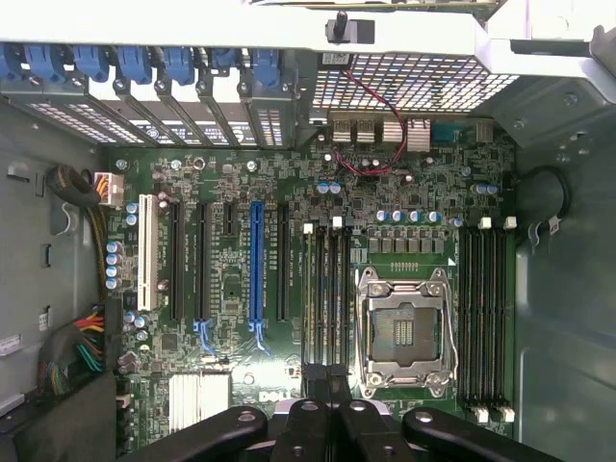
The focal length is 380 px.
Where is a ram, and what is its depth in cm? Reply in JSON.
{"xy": [309, 290], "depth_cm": 29.9}
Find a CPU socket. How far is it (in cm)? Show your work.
Pixel: (403, 327)
Endpoints: (406, 280), (406, 386)
Size in the image = 386 - 280 = 106 px
Real size ~ 8.4 cm
Depth = focal length * real size / size in the image = 380 * 8.4 / 106 = 30.1 cm
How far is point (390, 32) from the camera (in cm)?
15.1
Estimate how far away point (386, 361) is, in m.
0.298
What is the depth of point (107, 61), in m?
0.179
